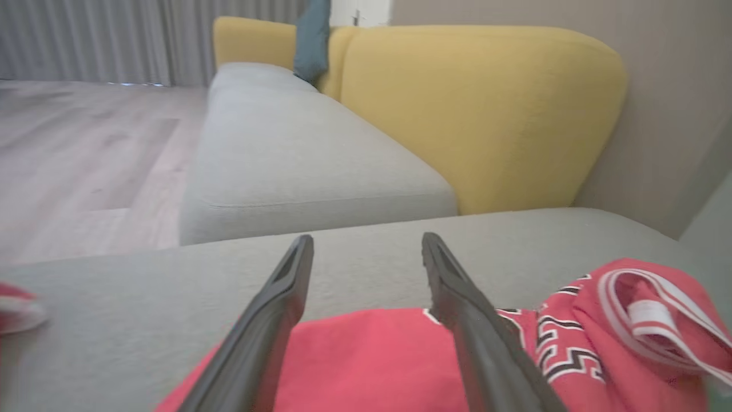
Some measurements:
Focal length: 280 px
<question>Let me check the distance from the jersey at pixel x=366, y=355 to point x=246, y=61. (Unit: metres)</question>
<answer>2.717 m</answer>
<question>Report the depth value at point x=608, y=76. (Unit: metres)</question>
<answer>0.538 m</answer>
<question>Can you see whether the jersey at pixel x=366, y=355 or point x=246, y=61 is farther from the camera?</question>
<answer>point x=246, y=61</answer>
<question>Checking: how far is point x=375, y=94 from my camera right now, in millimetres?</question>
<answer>1081 mm</answer>
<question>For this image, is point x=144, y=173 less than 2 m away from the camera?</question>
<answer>yes</answer>
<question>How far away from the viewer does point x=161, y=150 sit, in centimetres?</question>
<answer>142.5 cm</answer>
